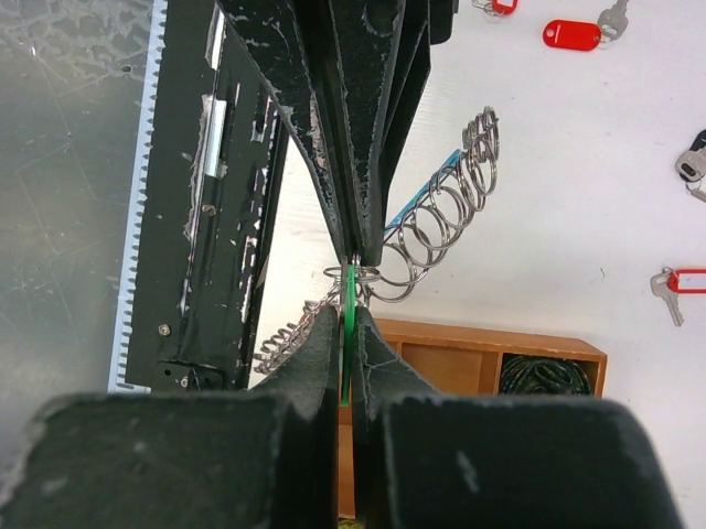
**Question:** Which is more close to camera, the surface at [441, 427] or the surface at [585, 274]? Reply in plain English.
**Answer:** Between the surface at [441, 427] and the surface at [585, 274], the one closer to the camera is the surface at [441, 427].

**Question:** Tell me the distance from the viewpoint to the surface at [102, 346]. Reply in plain English.
**Answer:** Relative to the camera, the surface at [102, 346] sits at a depth of 16.7 in.

**Question:** dist the surface at [441, 427] to the surface at [646, 171]? Reply in plain English.
**Answer:** distance from the surface at [441, 427] to the surface at [646, 171] is roughly 17.4 in

**Question:** How far is the surface at [102, 346] away from the surface at [397, 321]? Reply in plain English.
**Answer:** The straight-line distance between the surface at [102, 346] and the surface at [397, 321] is 11.6 in.

**Question:** Distance of the surface at [453, 204] relative to the surface at [585, 274]? Reply in plain English.
**Answer:** The actual distance between the surface at [585, 274] and the surface at [453, 204] is close to 5.4 in.

